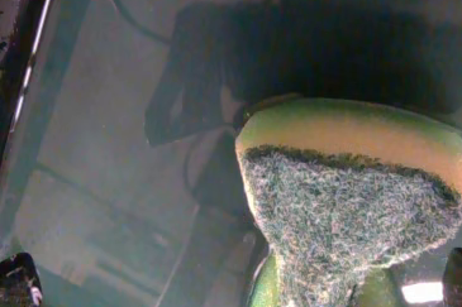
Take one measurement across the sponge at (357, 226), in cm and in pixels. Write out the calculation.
True span ~ 4.4 cm
Edges: (260, 226), (457, 226)
Span in pixels = 457 - 260 = 197 px
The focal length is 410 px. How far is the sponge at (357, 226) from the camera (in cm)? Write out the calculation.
Depth = focal length * true span / span in pixels = 410 * 4.4 / 197 = 9.2 cm
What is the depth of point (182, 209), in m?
0.135
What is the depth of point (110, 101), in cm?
12.1
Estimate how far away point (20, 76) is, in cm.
12.1
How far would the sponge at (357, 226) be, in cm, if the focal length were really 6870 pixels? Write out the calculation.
Depth = focal length * true span / span in pixels = 6870 * 4.4 / 197 = 153.4 cm
